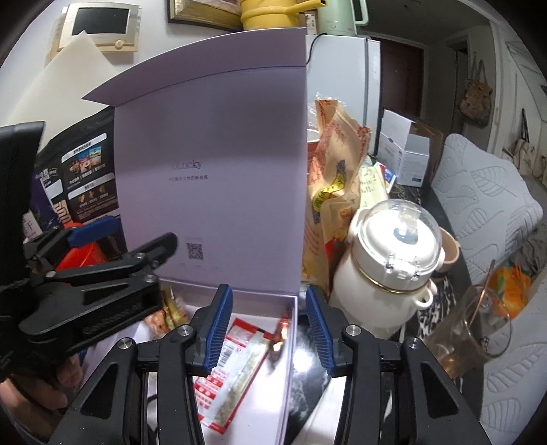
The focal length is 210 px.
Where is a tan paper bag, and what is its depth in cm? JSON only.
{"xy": [333, 175], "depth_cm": 16.8}
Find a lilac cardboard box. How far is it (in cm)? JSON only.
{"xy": [209, 118], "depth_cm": 16.5}
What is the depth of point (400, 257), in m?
0.127
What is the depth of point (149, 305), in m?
0.094
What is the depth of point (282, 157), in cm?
16.9
